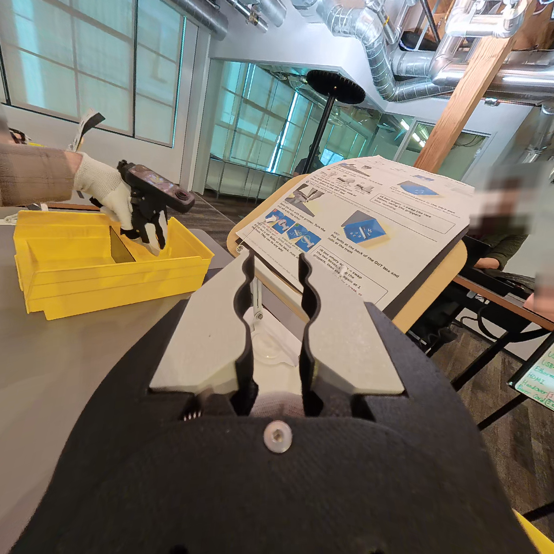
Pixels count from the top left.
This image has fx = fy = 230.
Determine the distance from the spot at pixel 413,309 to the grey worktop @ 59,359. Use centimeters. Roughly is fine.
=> Roughly 48 cm.
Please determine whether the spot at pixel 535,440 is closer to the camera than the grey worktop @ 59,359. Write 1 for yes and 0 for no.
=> 0
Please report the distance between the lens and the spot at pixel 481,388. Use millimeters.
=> Estimated at 2465 mm.
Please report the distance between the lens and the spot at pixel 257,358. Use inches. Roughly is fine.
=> 17 in.
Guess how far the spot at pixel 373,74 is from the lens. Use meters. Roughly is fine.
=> About 2.63 m.
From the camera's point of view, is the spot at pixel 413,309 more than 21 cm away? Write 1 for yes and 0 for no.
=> 1
